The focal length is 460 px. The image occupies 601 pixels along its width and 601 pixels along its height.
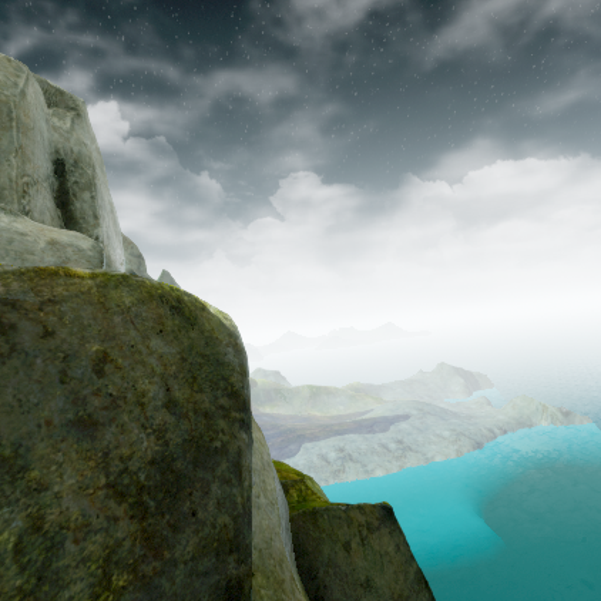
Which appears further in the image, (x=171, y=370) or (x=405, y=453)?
(x=405, y=453)

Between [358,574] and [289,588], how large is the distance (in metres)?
3.24

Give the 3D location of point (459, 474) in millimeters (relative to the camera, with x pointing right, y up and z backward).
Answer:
(17852, -19073, -51276)

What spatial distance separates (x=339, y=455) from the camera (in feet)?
178

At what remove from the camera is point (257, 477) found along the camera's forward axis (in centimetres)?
1056

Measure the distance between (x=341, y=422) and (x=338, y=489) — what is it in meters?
18.0

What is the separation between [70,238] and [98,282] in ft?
16.8

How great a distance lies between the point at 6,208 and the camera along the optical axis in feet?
19.1

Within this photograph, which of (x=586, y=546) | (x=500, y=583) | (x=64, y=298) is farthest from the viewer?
(x=586, y=546)

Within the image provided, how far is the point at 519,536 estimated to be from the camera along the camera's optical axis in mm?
50214

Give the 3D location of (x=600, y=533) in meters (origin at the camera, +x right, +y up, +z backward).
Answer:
(33.52, -25.63, -50.74)

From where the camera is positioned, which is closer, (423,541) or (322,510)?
(322,510)

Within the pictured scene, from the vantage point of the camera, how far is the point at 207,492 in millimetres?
1350

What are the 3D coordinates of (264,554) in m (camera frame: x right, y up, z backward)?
(-0.64, -4.85, -9.41)

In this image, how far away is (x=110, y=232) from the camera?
47.5 ft

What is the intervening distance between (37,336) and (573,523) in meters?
66.6

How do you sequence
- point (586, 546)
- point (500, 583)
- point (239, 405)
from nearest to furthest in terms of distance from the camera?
point (239, 405) → point (500, 583) → point (586, 546)

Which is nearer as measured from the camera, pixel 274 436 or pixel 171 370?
pixel 171 370

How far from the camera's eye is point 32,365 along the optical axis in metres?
1.14

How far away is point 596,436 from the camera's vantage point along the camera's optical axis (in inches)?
2319

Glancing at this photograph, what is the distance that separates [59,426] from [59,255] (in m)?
5.05

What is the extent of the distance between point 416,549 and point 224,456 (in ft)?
147

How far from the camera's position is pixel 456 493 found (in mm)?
47388
